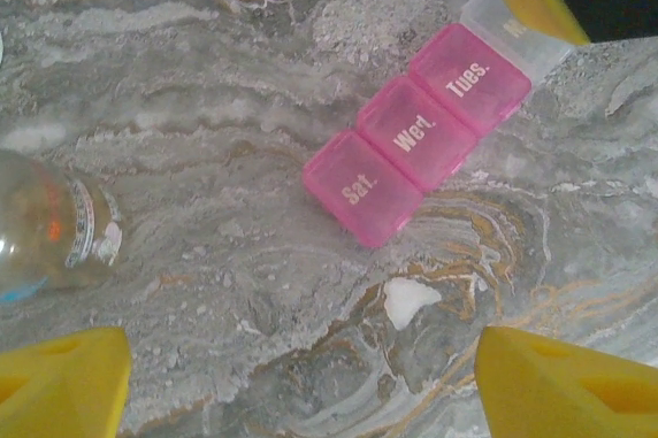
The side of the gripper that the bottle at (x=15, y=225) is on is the left.
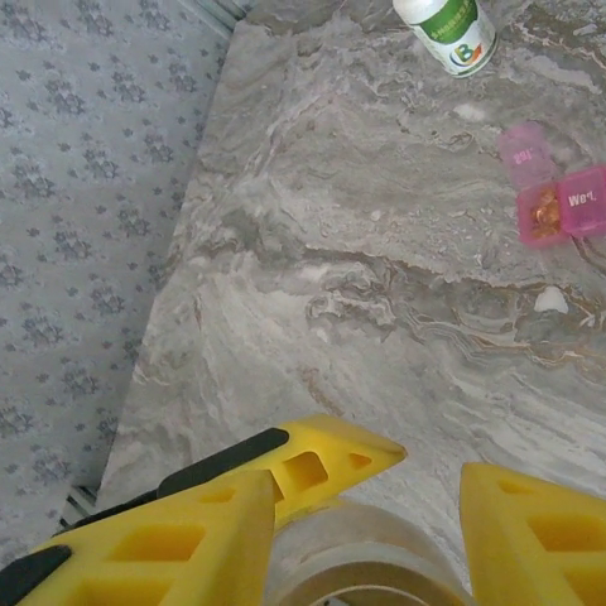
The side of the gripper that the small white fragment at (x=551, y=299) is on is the right.
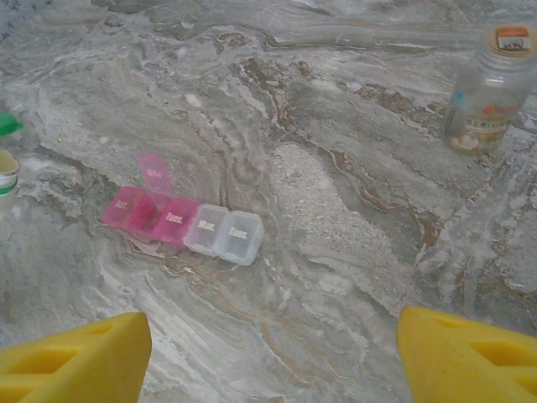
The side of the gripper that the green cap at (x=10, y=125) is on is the left.
